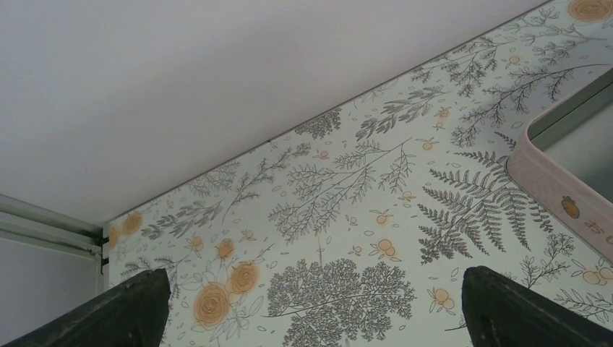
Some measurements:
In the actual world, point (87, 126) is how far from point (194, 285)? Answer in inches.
approx. 7.4 inches
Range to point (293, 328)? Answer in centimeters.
approx. 27.3 centimeters
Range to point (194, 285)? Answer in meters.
approx. 0.321 meters
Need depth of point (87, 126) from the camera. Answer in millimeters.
approx. 298 millimeters
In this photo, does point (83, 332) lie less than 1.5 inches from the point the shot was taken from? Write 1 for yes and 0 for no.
0
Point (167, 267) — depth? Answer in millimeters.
approx. 341 millimeters
